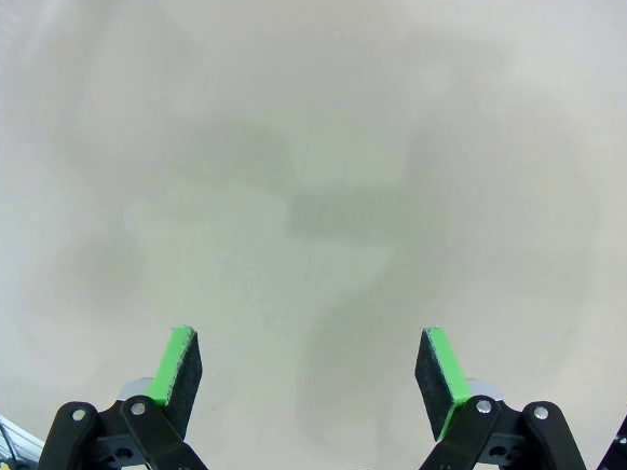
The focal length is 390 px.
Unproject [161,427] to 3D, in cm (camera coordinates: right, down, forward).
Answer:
(-3.5, 4.5, 7.8)

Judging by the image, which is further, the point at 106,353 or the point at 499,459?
the point at 106,353

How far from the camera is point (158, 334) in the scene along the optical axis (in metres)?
0.272

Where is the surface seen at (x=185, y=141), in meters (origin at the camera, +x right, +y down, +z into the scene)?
(-0.090, -0.066, 0.260)

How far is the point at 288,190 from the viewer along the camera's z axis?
0.860 feet

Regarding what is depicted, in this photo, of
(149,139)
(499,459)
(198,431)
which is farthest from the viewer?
(198,431)

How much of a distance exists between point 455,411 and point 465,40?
0.260 metres

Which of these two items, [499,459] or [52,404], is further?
[52,404]

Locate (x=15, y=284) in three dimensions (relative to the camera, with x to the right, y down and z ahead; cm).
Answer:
(-26.2, 4.3, 27.1)

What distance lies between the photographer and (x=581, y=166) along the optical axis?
10.14 inches

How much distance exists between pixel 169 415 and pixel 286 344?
0.610 feet

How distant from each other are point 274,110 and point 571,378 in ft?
1.088

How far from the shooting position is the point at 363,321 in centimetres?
27.0

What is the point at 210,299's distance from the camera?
27.0 cm

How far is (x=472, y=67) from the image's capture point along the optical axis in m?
0.252

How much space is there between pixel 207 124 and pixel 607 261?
33.8cm

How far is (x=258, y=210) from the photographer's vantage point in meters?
0.264

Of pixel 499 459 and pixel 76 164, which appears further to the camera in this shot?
pixel 76 164

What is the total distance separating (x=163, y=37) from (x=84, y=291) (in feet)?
0.676

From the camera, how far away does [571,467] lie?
61 millimetres

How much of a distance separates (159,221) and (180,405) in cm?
19.1

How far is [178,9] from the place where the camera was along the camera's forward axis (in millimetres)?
250

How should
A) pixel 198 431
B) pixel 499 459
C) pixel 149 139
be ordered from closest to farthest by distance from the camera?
1. pixel 499 459
2. pixel 149 139
3. pixel 198 431
